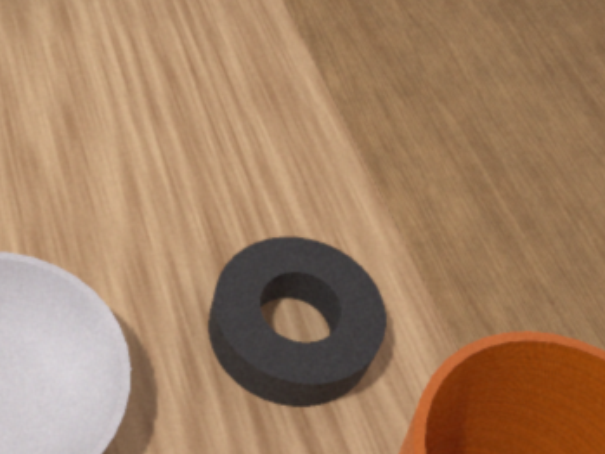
Which is farther from the spot the photo was taken from, pixel (455, 437) or pixel (415, 97)?

Pixel (415, 97)

Which is farther from the spot the photo was taken from, pixel (439, 411) or pixel (266, 330)?

Pixel (266, 330)

Which is farther from the spot the photo was taken from, pixel (71, 108) or pixel (59, 451)?

Pixel (71, 108)

How long would a straight line from pixel (59, 451) to pixel (415, 97) be? Measure in cm. No need to be exact.

144 cm

Could you tell me how far apart pixel (71, 108) and pixel (439, 411) really are? Measure in cm. No need to be exact.

23 cm

What's the length of the vector from pixel (455, 437) to pixel (266, 330)? Measure in cm. No need to be exact.

8 cm

